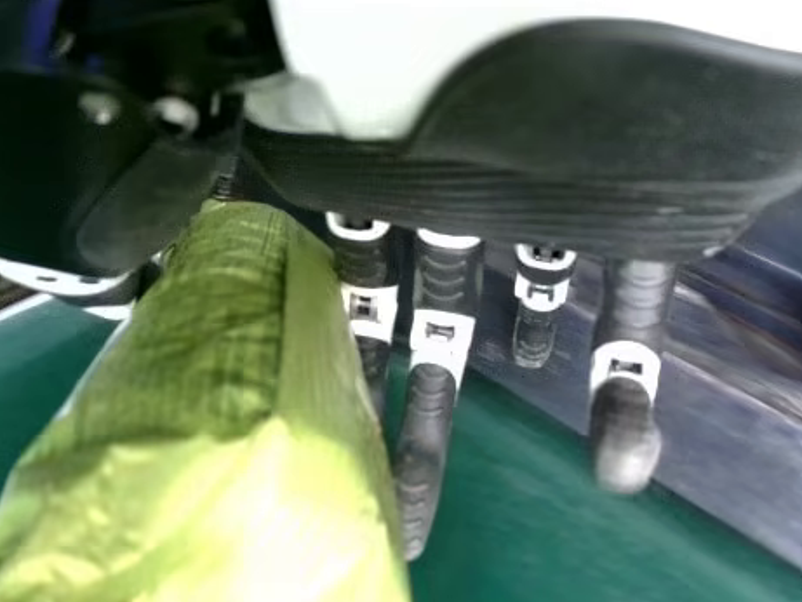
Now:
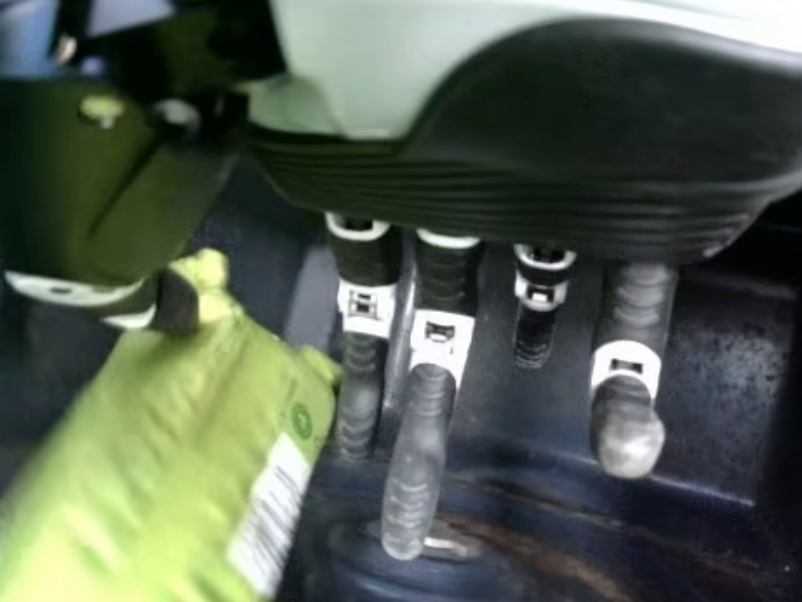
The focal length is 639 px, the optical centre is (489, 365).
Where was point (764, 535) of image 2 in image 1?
out of view
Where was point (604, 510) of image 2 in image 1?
[781, 309]
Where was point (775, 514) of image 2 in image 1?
out of view
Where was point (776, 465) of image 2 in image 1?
out of view
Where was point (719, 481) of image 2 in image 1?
out of view
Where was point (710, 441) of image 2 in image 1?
out of view
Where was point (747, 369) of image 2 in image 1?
out of view
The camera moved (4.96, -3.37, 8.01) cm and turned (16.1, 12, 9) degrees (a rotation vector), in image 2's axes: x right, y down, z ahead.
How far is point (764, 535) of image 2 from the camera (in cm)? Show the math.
In image 1: out of view, so can't triangulate
Estimated depth ≈ 39.5 cm
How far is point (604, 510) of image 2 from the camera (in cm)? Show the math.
In image 1: (781, 309)
Lens distortion: too large to triangulate
Estimated depth ≈ 42.6 cm
